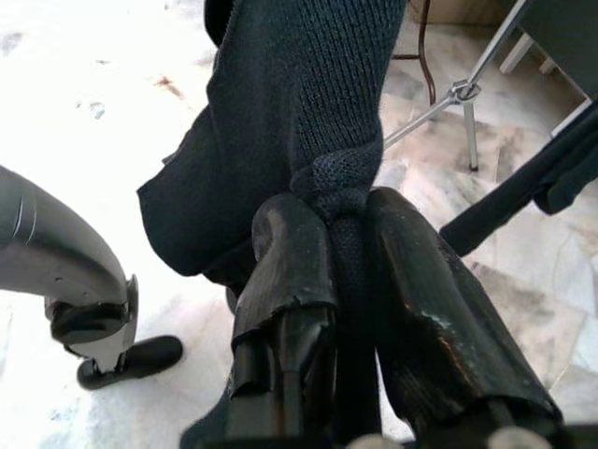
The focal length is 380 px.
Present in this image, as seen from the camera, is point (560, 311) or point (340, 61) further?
point (560, 311)

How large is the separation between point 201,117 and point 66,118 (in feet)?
3.587

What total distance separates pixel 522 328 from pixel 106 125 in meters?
1.227

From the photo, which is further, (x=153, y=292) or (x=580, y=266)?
(x=580, y=266)

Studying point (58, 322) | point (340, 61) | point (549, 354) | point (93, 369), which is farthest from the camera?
point (549, 354)

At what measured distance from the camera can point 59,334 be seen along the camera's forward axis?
1.344ft

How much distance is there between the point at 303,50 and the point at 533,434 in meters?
0.083

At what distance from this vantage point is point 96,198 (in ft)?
3.016

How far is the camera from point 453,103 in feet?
3.196

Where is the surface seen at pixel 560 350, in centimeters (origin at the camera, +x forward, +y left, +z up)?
(93.2, -64.5, -32.3)

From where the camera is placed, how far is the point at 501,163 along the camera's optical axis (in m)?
1.251

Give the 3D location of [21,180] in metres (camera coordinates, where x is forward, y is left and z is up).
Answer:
(0.307, 0.227, 0.032)

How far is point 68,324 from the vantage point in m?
0.407

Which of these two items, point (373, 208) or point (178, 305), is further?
point (178, 305)

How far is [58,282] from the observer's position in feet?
1.158

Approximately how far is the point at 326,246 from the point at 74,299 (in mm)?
410

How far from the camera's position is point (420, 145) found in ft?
4.014

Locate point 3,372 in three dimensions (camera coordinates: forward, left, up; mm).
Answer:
(693, 545, -281)

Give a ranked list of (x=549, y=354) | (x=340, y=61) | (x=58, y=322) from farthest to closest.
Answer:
(x=549, y=354) > (x=58, y=322) > (x=340, y=61)

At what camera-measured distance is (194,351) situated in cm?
77.2

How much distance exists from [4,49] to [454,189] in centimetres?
142.9

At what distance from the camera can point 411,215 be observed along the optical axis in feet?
0.248

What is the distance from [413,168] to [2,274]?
1.058 meters
